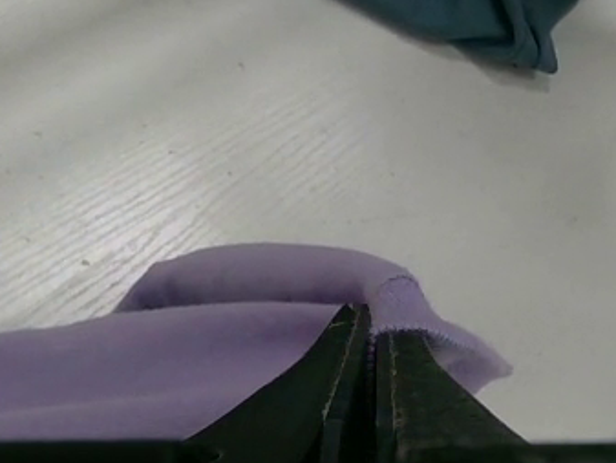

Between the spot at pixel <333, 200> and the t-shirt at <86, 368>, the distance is 14 cm.
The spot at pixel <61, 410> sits 25 cm from the camera.
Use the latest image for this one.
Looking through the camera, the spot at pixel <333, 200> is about 35 cm away.
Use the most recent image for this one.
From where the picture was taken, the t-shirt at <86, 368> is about 26 cm away.
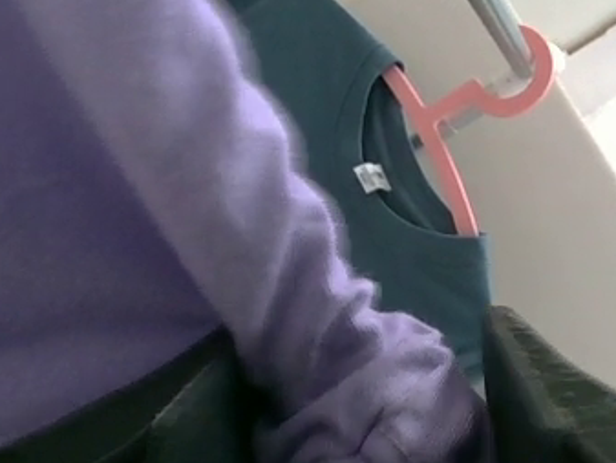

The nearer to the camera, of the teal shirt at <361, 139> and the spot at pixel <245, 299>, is the spot at pixel <245, 299>.
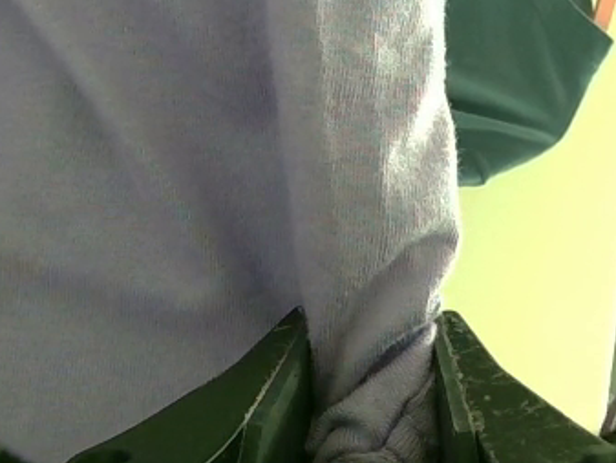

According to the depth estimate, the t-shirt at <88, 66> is 15 cm from the camera.
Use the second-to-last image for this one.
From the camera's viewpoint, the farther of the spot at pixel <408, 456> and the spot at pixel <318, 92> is the spot at pixel <318, 92>.
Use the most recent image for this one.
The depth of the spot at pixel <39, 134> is 16 cm.
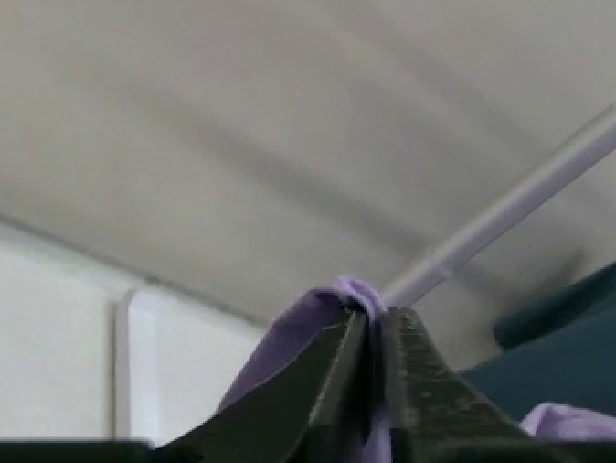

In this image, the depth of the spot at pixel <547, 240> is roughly 83 cm.
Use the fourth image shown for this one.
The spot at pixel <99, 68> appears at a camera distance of 58 cm.
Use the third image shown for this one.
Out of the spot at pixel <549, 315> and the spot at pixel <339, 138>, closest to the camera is the spot at pixel <339, 138>.
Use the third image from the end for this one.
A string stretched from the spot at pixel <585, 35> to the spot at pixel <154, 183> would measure 157 cm.
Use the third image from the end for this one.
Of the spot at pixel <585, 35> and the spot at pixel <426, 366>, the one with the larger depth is the spot at pixel <585, 35>.
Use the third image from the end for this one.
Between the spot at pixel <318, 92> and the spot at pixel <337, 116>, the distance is 3 cm.
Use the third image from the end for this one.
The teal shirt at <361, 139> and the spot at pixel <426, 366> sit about 51 cm from each other.
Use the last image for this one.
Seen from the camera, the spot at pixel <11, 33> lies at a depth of 55 cm.
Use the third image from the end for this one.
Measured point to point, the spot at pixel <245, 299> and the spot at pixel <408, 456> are 4 cm apart.
